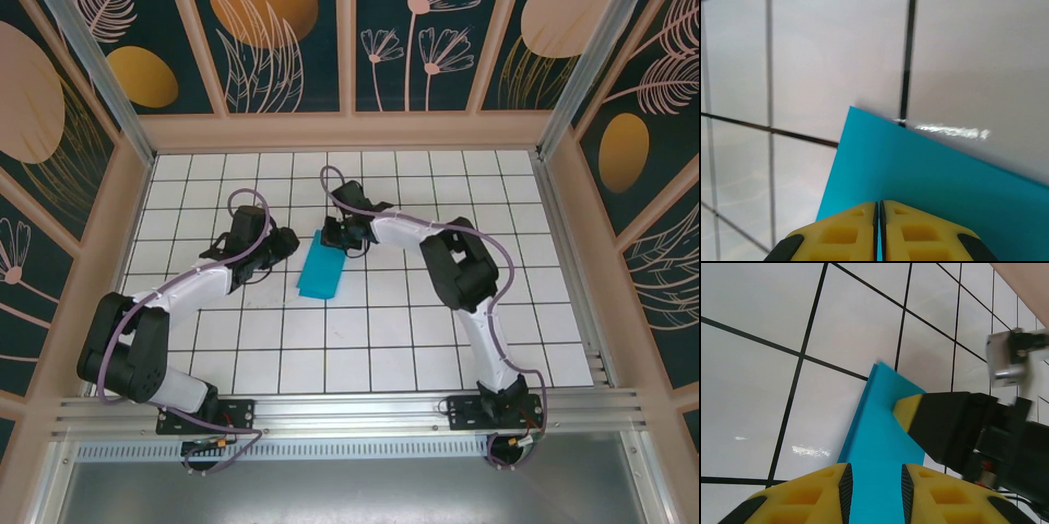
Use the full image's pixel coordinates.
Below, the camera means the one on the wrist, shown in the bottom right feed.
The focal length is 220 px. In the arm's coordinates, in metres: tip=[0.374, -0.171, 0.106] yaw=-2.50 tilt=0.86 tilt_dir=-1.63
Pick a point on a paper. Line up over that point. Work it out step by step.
Paper: at (878, 437)
Where the gripper would land: (803, 453)
Error right in the image: about 0.070 m
Error up in the image: about 0.012 m
Image right, in the arm's axes = (cos(yaw), sin(yaw)) = (cos(-2.50), sin(-2.50)) = (-0.801, -0.598)
Image up, in the arm's axes = (-sin(yaw), cos(yaw)) = (0.598, -0.801)
Move = error right * image right + error up * image up = 0.070 * (-0.801, -0.598) + 0.012 * (0.598, -0.801) = (-0.049, -0.051) m
Goal = tip + move = (0.374, -0.171) + (-0.049, -0.051) = (0.325, -0.222) m
Distance to move = sqrt((-0.049)^2 + (-0.051)^2) = 0.071 m
Lined up already (within 0.02 m)? 0.071 >= 0.02, so no
